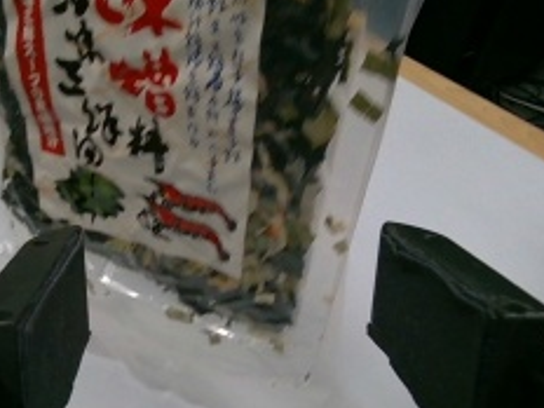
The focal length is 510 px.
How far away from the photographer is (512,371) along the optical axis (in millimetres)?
75

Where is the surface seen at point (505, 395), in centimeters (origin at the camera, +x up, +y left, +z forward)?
(-2.7, -3.2, 7.6)

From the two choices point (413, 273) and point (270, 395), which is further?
point (270, 395)

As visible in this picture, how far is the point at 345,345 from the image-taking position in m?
0.29

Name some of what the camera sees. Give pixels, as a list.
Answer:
- clear seaweed pouch (186, 120)

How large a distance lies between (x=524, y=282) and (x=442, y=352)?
288mm

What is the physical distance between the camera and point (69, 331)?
0.08m

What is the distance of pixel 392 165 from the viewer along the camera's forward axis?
0.41m

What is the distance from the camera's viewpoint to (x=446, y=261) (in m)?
0.09

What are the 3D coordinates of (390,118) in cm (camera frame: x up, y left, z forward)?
(7.4, -10.0, 46.7)

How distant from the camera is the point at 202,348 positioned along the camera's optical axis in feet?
0.87

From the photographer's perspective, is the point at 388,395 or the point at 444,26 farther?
the point at 444,26

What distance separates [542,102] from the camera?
1948 millimetres

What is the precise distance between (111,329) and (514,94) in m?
1.98

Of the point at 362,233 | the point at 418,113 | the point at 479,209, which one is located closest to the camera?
the point at 362,233

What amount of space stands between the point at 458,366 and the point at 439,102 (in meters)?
0.45

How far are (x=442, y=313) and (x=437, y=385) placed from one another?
0.039 ft

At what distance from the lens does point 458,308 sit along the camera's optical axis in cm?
7.9
